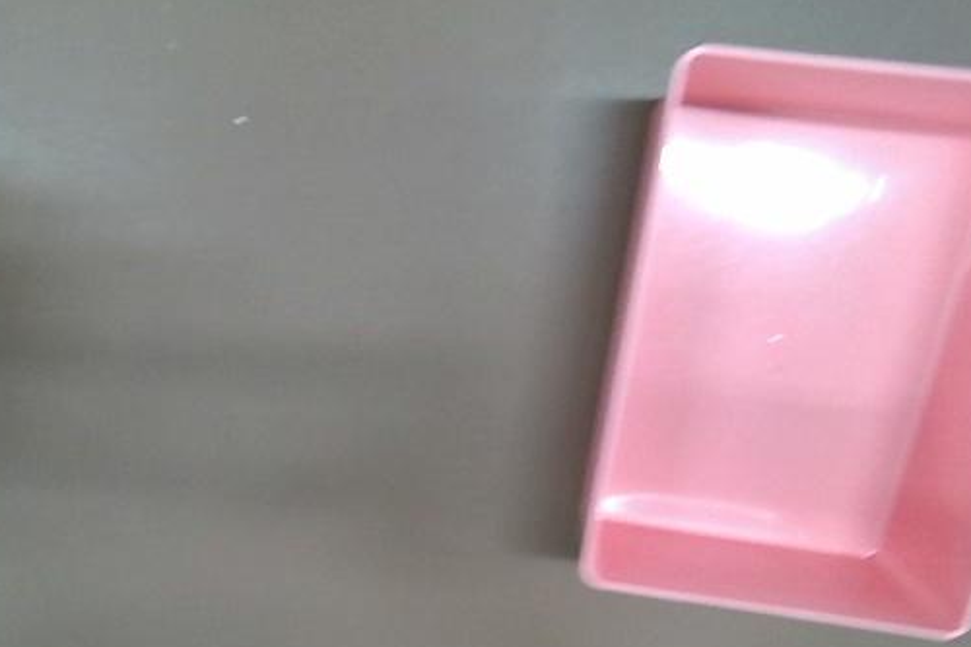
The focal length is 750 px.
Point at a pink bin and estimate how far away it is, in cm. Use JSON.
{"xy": [812, 438], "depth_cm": 53.9}
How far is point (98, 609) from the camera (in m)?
0.645
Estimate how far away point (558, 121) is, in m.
0.505
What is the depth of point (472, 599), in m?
0.600
